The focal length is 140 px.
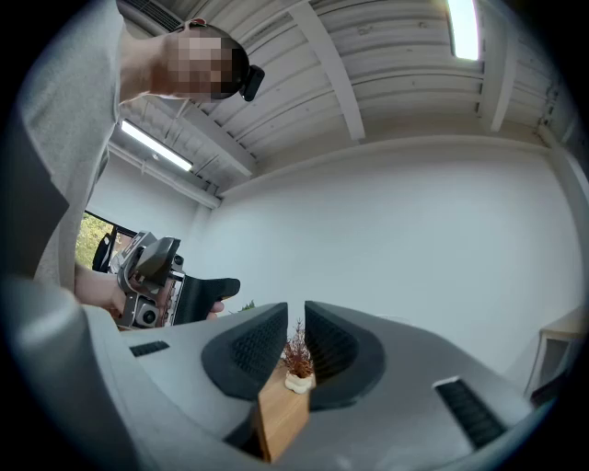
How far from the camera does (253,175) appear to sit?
7.285 feet

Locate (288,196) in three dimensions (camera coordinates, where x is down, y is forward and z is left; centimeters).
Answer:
(-47.1, 173.3, 8.7)

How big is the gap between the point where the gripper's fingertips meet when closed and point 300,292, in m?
1.215

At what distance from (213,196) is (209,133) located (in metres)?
1.762

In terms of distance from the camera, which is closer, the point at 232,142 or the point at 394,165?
the point at 394,165

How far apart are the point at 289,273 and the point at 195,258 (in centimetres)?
271.2

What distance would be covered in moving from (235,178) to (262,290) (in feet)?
8.175

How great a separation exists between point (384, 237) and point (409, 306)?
1.743 ft

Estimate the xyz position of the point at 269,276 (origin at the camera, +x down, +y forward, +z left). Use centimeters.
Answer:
(48.0, 148.4, 28.9)

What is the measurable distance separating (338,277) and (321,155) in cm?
134.0

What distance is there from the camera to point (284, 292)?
51.36 inches

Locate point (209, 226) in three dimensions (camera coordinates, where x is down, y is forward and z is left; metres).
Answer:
(-0.150, 2.919, 1.993)

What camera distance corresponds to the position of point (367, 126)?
1.250m

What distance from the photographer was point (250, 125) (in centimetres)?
160.0

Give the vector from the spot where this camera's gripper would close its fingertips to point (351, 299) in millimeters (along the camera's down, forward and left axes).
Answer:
(452, 850, -432)

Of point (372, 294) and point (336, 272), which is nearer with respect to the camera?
point (372, 294)

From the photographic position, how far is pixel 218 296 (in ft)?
0.560

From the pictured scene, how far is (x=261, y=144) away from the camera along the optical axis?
1.920m

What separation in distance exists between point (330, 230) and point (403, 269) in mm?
678

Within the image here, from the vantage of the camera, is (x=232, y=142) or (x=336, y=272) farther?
(x=232, y=142)

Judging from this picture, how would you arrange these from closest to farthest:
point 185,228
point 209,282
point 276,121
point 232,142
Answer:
point 209,282
point 276,121
point 232,142
point 185,228

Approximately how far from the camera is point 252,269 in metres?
1.670

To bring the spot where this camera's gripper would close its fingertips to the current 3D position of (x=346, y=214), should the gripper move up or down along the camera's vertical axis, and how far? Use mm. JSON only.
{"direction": "up", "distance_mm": 221}

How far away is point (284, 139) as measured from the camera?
1.770m

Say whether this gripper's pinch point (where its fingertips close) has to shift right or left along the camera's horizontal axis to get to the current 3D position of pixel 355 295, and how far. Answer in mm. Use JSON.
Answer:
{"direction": "right", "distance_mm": 463}

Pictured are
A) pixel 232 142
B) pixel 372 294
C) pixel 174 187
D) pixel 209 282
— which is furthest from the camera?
pixel 174 187

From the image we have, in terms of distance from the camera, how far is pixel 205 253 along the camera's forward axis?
2.576 meters
